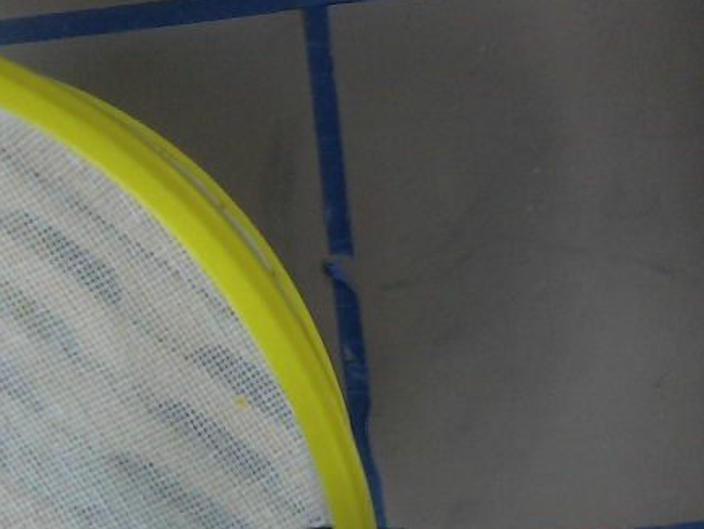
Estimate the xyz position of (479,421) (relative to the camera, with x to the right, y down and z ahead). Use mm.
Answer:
(53, 66, 318)

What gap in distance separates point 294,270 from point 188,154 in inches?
2.48

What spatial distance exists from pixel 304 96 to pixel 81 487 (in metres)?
0.19

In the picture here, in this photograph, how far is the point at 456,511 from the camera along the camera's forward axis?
0.32 meters

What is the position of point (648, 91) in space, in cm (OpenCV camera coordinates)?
(11.7, -6.8, 31.3)

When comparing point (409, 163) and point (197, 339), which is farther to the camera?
point (409, 163)

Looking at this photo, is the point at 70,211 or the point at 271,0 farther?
the point at 271,0

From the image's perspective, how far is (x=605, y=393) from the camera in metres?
0.32

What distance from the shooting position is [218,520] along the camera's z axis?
0.16 metres

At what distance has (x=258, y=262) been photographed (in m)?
0.12

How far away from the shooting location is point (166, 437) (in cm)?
16.4

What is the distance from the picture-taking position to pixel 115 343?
0.16m

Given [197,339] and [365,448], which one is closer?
[197,339]

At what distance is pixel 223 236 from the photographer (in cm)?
12.0

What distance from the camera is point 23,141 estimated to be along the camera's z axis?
0.506 feet

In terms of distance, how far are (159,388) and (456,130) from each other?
0.614 feet

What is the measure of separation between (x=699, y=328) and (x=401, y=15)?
17.7 cm

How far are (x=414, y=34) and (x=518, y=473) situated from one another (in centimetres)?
18.5

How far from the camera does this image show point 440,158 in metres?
0.31

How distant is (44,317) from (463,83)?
0.20 m

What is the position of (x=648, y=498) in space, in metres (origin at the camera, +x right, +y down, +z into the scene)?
(0.125, 0.100, 0.324)
